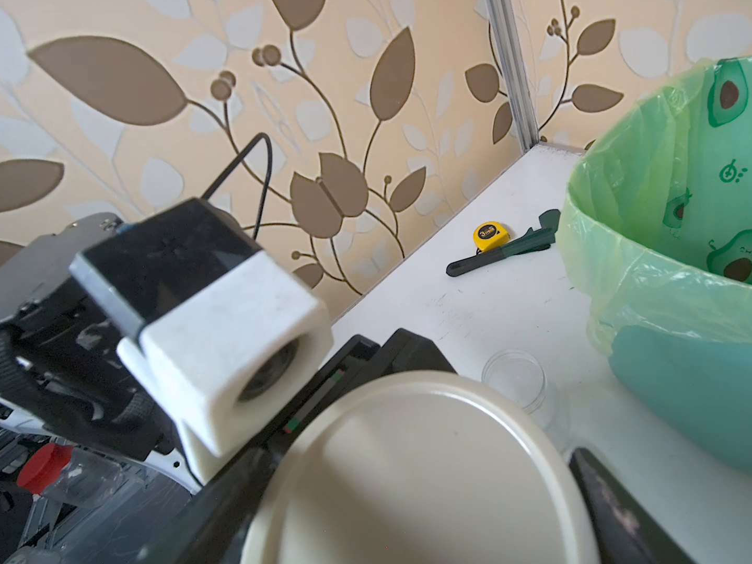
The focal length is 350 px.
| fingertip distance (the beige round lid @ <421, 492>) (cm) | 1 |
